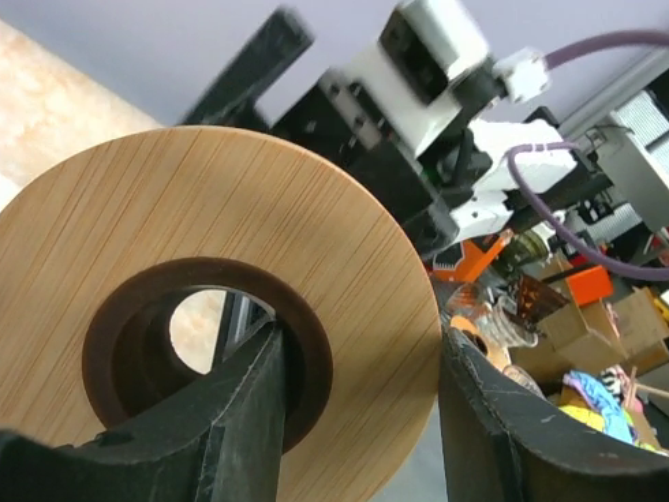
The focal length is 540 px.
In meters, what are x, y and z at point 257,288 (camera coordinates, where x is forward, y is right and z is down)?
(0.127, -0.018, 0.009)

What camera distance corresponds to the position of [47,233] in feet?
0.395

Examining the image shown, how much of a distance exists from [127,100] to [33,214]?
661 mm

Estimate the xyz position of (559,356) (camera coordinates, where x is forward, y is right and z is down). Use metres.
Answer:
(2.682, 1.161, 0.547)

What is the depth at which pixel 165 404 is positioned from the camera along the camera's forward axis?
91 mm

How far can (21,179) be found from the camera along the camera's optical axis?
0.529 meters

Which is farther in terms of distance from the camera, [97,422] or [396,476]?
[396,476]

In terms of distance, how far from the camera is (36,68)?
631 millimetres

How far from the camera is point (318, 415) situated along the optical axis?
136 mm

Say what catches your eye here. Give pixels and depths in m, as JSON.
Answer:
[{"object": "wooden disc", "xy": [337, 270], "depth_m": 0.127}]

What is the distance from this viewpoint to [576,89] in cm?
86.3

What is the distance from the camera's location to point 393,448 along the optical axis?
140 mm

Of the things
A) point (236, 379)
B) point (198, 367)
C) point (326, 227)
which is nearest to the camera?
point (236, 379)

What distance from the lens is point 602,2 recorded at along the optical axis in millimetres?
712

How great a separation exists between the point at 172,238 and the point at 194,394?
41 mm

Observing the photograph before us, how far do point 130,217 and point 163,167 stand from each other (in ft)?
0.045

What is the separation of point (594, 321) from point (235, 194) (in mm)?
3151

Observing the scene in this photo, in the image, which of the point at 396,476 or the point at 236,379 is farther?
the point at 396,476
